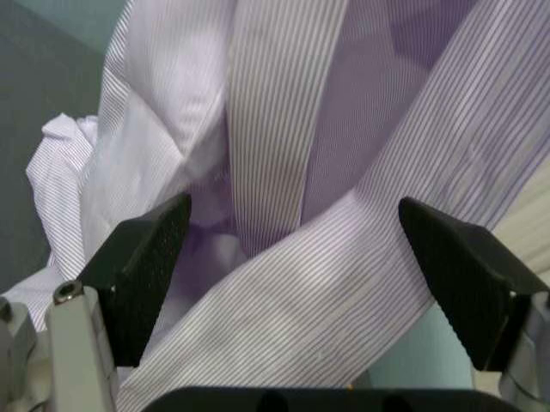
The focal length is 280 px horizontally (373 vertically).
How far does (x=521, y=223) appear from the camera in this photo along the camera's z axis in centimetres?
78.8

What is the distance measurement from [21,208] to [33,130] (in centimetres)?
10.0

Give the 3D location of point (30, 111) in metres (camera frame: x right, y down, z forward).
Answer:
(-0.311, -0.093, 0.355)

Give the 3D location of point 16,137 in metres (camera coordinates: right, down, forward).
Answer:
(-0.301, -0.062, 0.325)

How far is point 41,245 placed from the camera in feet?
0.91

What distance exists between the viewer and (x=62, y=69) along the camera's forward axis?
42.8 cm

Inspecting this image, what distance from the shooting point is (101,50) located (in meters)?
0.51

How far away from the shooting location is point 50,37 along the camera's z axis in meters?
0.45

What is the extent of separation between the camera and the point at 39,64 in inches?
15.98

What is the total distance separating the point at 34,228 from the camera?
0.28m

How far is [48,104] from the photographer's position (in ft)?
1.24

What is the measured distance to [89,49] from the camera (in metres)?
0.50

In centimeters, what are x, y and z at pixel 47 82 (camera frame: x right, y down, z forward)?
(-32.3, -13.5, 39.6)
